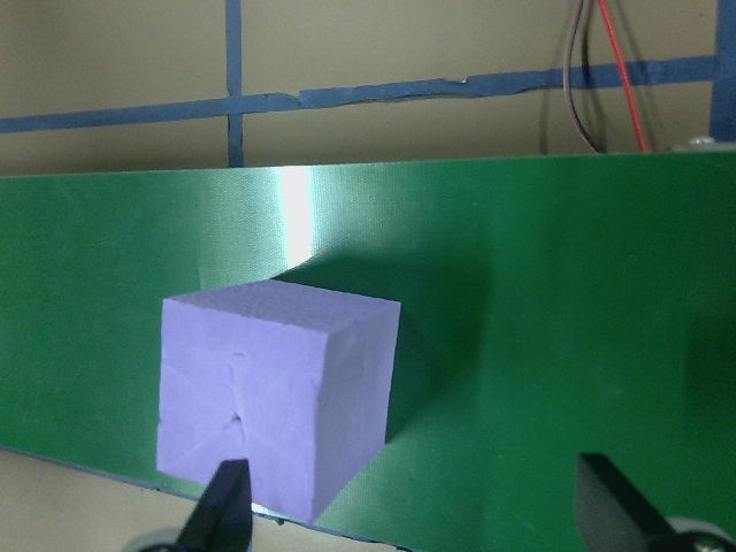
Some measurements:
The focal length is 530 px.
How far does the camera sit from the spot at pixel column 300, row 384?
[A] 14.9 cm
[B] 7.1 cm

A

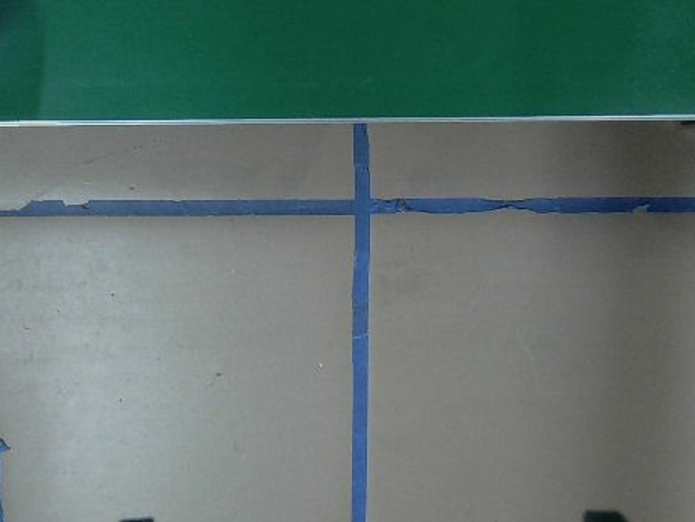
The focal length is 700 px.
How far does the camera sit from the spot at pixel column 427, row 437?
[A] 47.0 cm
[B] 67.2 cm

A

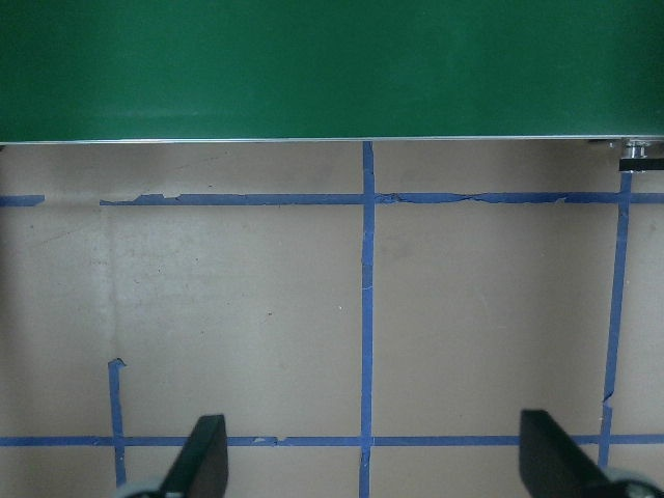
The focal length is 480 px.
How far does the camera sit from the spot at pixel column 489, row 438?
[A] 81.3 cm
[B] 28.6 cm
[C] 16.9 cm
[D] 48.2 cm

D

